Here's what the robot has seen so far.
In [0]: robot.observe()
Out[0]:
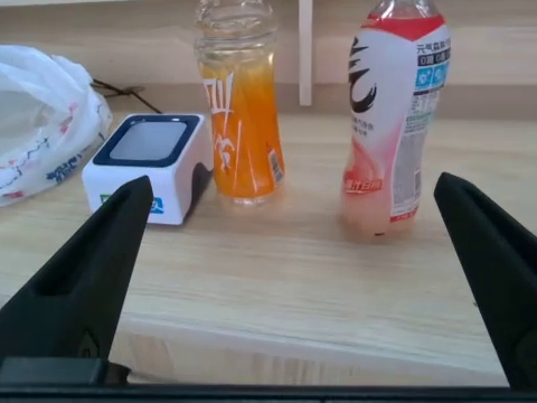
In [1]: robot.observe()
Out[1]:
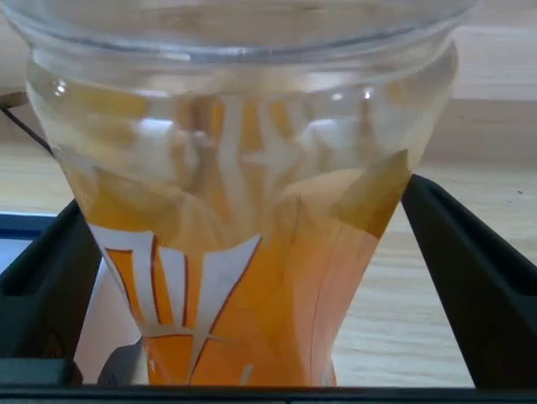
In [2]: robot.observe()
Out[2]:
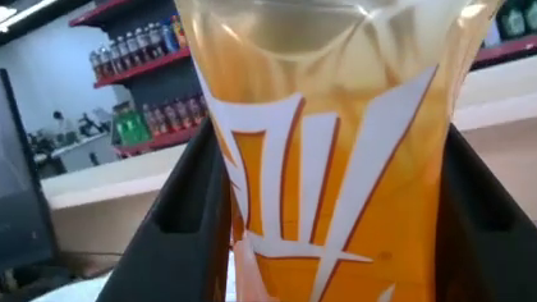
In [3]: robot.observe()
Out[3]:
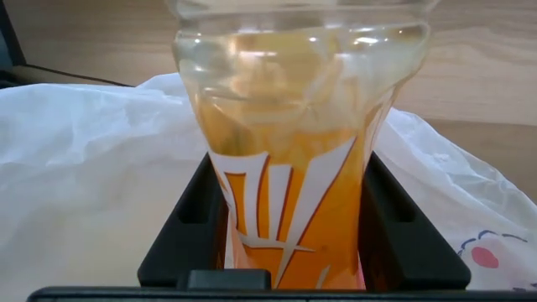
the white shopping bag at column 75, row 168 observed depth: 11.4 cm
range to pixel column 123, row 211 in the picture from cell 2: 72.9 cm
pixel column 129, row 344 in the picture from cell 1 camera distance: 15.6 cm
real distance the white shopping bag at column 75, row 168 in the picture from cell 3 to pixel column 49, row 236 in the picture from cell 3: 3.9 cm
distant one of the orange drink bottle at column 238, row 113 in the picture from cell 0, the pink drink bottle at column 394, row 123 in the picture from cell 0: The orange drink bottle
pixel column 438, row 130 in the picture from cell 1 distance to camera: 35.4 cm
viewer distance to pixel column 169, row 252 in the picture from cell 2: 7.6 cm
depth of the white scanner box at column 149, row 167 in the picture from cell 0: 32.9 cm
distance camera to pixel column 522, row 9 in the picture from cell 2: 150.8 cm
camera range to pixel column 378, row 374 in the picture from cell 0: 24.6 cm
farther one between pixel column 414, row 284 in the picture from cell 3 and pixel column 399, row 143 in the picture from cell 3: Pixel column 399, row 143 in the picture from cell 3
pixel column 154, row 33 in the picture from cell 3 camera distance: 34.9 cm
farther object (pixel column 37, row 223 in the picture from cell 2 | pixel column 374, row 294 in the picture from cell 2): Pixel column 37, row 223 in the picture from cell 2
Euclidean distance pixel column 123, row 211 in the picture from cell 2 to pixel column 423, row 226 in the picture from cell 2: 70.7 cm
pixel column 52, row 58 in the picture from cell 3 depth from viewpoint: 41.4 cm
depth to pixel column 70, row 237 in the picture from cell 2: 82.3 cm
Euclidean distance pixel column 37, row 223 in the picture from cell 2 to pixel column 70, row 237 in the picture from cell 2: 22.2 cm
